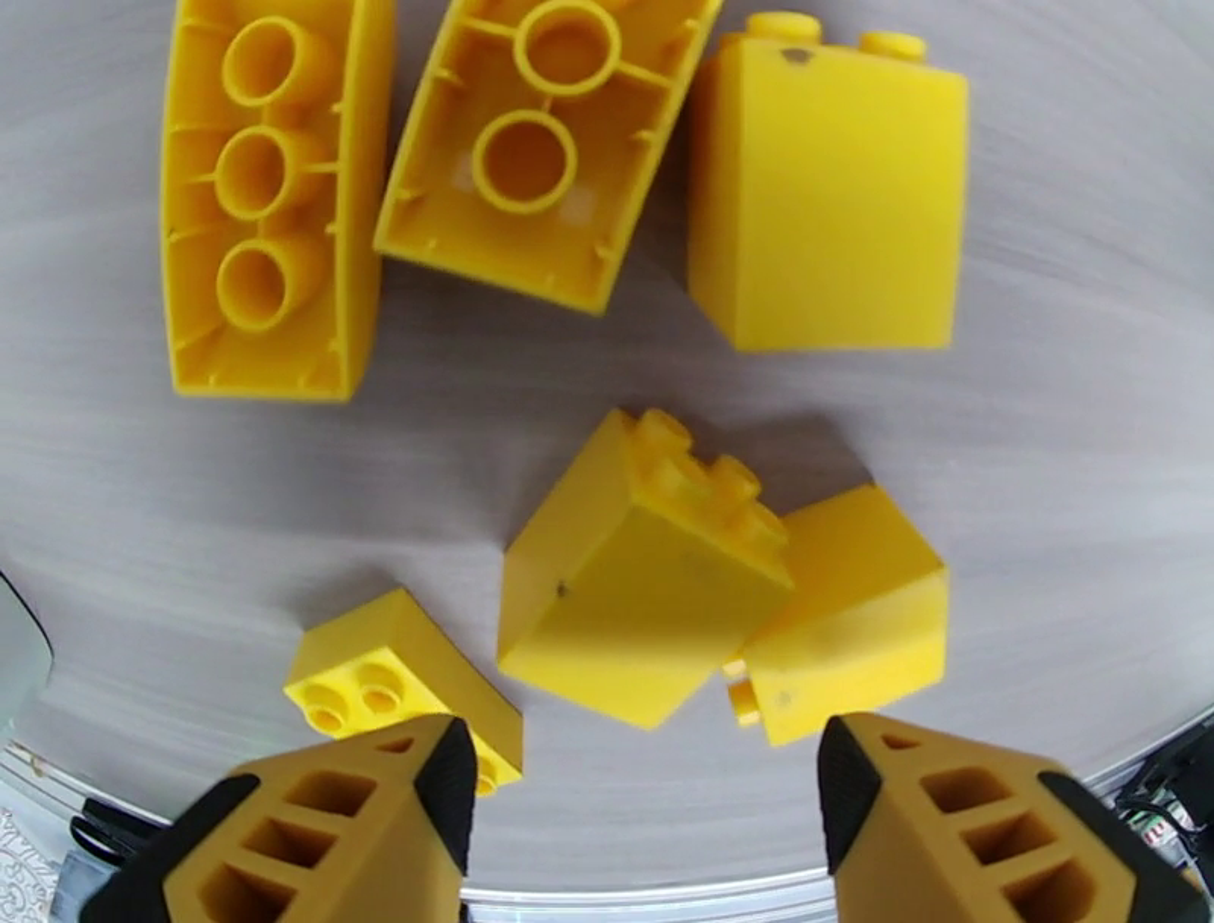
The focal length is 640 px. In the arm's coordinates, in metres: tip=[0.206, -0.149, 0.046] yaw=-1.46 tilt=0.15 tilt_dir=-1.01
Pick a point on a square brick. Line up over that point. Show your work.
Square brick: pixel (537, 146)
Going straight down, the gripper lands at: (631, 712)
Offset right in the picture ~ -0.012 m
Offset up in the picture ~ 0.086 m
Picture right, in the arm's axes = (cos(yaw), sin(yaw)) = (cos(-1.46), sin(-1.46)) = (0.111, -0.994)
Picture up, in the arm's axes = (-sin(yaw), cos(yaw)) = (0.994, 0.111)
Move = offset right * picture right + offset up * picture up = -0.012 * (0.111, -0.994) + 0.086 * (0.994, 0.111) = (0.084, 0.021) m
New position = tip + move = (0.206, -0.149) + (0.084, 0.021) = (0.290, -0.128) m
Distance to move = sqrt(0.084**2 + 0.021**2) = 0.087 m
Lined up before moving (within 0.02 m)? 0.087 >= 0.02, so no
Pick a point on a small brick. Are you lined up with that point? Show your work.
Small brick: pixel (399, 685)
Going straight down, the gripper lands at: (631, 712)
Offset right in the picture ~ -0.042 m
Offset up in the picture ~ -0.006 m (measured parallel to the ground, though from here the point appears above the landing spot)
Picture right, in the arm's axes = (cos(yaw), sin(yaw)) = (cos(-1.46), sin(-1.46)) = (0.111, -0.994)
Picture up, in the arm's axes = (-sin(yaw), cos(yaw)) = (0.994, 0.111)
Move = offset right * picture right + offset up * picture up = -0.042 * (0.111, -0.994) + (-0.006) * (0.994, 0.111) = (-0.011, 0.041) m
New position = tip + move = (0.206, -0.149) + (-0.011, 0.041) = (0.195, -0.108) m
Distance to move = sqrt((-0.011)**2 + 0.041**2) = 0.042 m
Lined up (within 0.02 m)? 0.042 >= 0.02, so no
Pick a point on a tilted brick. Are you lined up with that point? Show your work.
Tilted brick: pixel (639, 570)
Going straight down, the gripper lands at: (631, 712)
Offset right in the picture ~ 0.001 m
Offset up in the picture ~ 0.029 m
Picture right, in the arm's axes = (cos(yaw), sin(yaw)) = (cos(-1.46), sin(-1.46)) = (0.111, -0.994)
Picture up, in the arm's axes = (-sin(yaw), cos(yaw)) = (0.994, 0.111)
Move = offset right * picture right + offset up * picture up = 0.001 * (0.111, -0.994) + 0.029 * (0.994, 0.111) = (0.029, 0.002) m
New position = tip + move = (0.206, -0.149) + (0.029, 0.002) = (0.235, -0.147) m
Distance to move = sqrt(0.029**2 + 0.002**2) = 0.029 m
Lined up (within 0.02 m)? 0.029 >= 0.02, so no
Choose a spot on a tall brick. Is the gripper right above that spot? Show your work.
Tall brick: pixel (827, 189)
Going straight down, the gripper lands at: (631, 712)
Offset right in the picture ~ 0.022 m
Offset up in the picture ~ 0.081 m
Picture right, in the arm's axes = (cos(yaw), sin(yaw)) = (cos(-1.46), sin(-1.46)) = (0.111, -0.994)
Picture up, in the arm's axes = (-sin(yaw), cos(yaw)) = (0.994, 0.111)
Move = offset right * picture right + offset up * picture up = 0.022 * (0.111, -0.994) + 0.081 * (0.994, 0.111) = (0.083, -0.013) m
New position = tip + move = (0.206, -0.149) + (0.083, -0.013) = (0.289, -0.162) m
Distance to move = sqrt(0.083**2 + (-0.013)**2) = 0.084 m
Lined up (within 0.02 m)? 0.084 >= 0.02, so no
